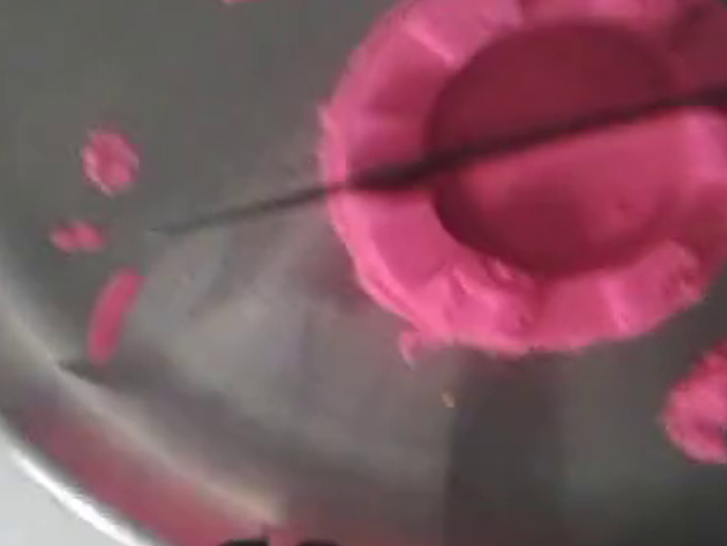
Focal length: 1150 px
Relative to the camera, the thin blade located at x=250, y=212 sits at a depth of 8.6 inches.
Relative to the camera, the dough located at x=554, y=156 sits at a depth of 7.4 inches.
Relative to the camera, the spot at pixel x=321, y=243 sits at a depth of 8.6 inches.
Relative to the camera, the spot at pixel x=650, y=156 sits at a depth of 7.4 inches.
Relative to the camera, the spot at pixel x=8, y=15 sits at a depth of 8.3 inches.
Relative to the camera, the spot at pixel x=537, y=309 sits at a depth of 7.3 inches.
